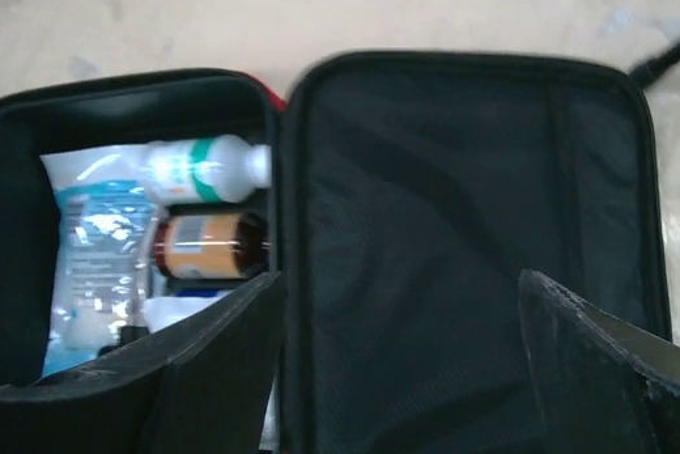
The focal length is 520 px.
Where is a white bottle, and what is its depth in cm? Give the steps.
Pixel: (221, 168)
Endpoints: (205, 138), (207, 201)
Span in pixels = √((207 − 205)² + (201 − 138)²) = 63 px
Real span ≈ 4.2 cm
Depth = focal length × real span ÷ span in pixels = 520 × 4.2 ÷ 63 = 34.7 cm
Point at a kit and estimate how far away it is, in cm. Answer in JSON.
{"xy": [437, 174], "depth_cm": 28.8}
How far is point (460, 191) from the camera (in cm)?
29.0
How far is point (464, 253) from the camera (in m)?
0.287
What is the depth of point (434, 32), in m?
0.368
